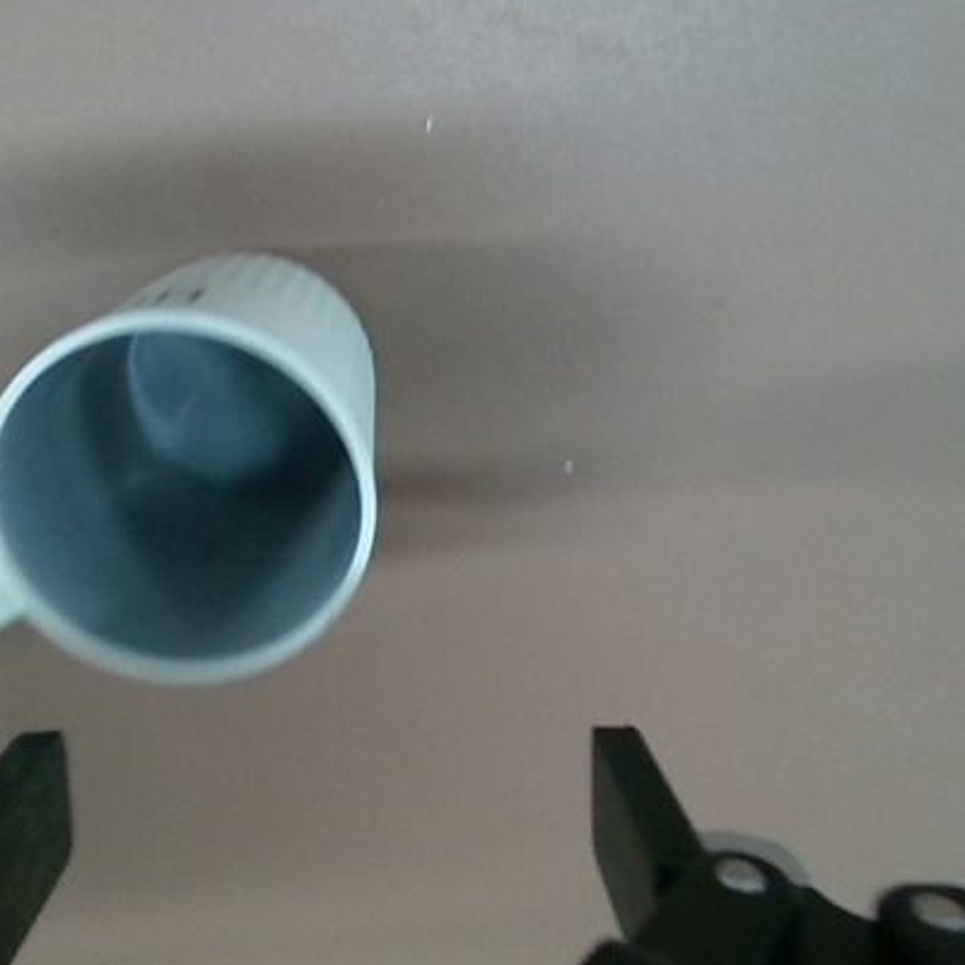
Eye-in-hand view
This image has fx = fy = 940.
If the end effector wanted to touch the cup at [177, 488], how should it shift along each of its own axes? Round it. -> Left 0.05 m / up 0.02 m / forward 0.12 m
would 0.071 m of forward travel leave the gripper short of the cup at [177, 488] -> Yes
